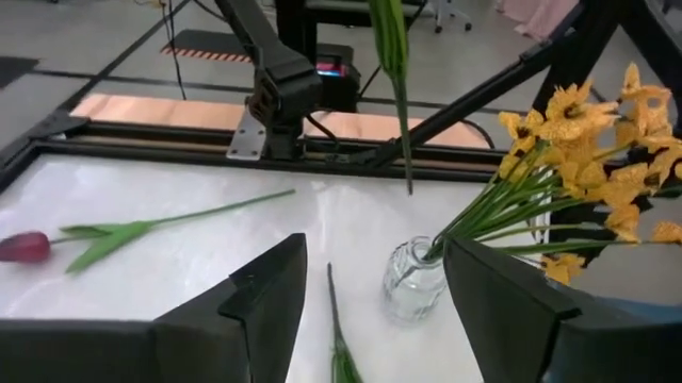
The fingertips would draw level with the dark tulip at (x=25, y=248) after a forward move of 0.235 meters.
In camera coordinates, the stem at (x=242, y=203) has a depth of 0.478 meters.
The lateral offset of the dark tulip at (x=25, y=248) from the gripper fingertips is 0.361 meters to the left.
With respect to the fingers, the stem at (x=242, y=203) is located on the left.
